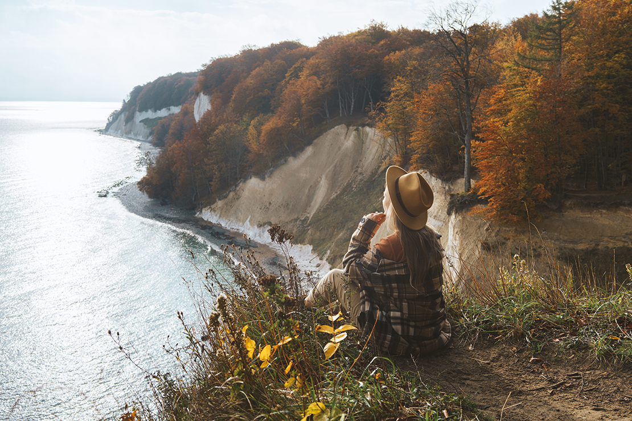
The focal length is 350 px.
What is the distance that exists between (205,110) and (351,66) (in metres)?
37.3

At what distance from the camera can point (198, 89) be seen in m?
70.8

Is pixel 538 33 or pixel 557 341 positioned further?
pixel 538 33

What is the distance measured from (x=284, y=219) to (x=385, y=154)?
41.9 feet

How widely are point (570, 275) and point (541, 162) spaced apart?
14446 millimetres

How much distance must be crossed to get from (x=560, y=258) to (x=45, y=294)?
34.1 metres

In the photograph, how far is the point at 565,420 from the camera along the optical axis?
236 cm

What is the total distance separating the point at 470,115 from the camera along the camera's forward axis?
1862cm

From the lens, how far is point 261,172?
42312 millimetres

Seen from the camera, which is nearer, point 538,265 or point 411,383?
point 411,383

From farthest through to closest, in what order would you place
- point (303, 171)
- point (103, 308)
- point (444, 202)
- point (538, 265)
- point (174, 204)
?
point (174, 204) > point (303, 171) > point (103, 308) > point (444, 202) > point (538, 265)

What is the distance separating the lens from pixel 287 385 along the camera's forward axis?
6.05 feet

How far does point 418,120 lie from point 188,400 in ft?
78.9

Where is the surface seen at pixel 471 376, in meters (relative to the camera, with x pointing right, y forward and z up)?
(1.31, 2.95, -1.40)

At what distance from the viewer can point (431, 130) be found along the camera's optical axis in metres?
22.1

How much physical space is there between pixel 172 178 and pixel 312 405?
5778 centimetres

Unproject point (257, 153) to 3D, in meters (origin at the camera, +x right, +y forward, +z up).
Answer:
(-7.45, 44.53, 7.23)

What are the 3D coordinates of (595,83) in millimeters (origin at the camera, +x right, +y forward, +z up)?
(14005, 17453, 6368)

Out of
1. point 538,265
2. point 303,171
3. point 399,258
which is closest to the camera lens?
point 399,258

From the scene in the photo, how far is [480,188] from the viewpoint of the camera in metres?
17.0

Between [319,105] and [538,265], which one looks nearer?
[538,265]

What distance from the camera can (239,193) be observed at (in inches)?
1710

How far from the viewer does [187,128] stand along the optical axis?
79.3 metres
